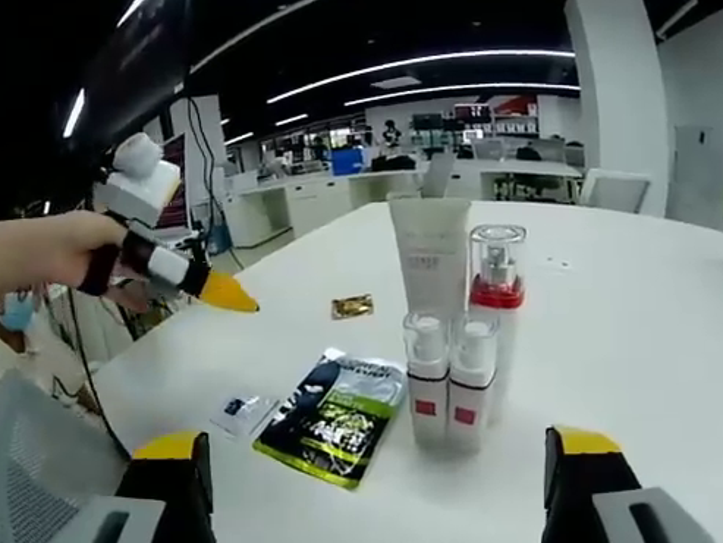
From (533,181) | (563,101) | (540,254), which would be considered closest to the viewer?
(540,254)

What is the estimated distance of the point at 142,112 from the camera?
49.3 centimetres

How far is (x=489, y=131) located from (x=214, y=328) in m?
5.325

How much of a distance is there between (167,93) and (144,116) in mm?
121

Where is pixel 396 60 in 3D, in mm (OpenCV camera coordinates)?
(513, -3438, 4169)

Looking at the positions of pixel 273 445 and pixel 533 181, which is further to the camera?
pixel 533 181

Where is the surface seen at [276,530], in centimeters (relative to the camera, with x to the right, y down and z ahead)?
(-6.9, 19.5, 16.8)

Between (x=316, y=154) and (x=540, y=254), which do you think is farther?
(x=316, y=154)

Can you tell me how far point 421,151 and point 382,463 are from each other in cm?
570.9

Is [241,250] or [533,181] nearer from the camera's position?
[533,181]

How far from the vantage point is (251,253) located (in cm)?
354.7

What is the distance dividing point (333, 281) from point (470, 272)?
0.392 metres

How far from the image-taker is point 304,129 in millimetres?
5616

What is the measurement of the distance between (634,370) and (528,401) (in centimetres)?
14.7

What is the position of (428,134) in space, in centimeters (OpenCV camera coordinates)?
(119.6, -253.4, 519.9)

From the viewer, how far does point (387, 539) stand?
155 millimetres

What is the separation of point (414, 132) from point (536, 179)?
9.867 ft

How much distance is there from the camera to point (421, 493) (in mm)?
187

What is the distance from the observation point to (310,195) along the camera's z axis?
2.963 m

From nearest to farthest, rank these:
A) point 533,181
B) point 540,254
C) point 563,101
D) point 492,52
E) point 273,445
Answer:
point 273,445 → point 540,254 → point 533,181 → point 492,52 → point 563,101

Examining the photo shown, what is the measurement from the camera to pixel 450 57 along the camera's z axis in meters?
4.059

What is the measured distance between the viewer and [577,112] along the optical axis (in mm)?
4261

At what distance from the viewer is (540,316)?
371 millimetres
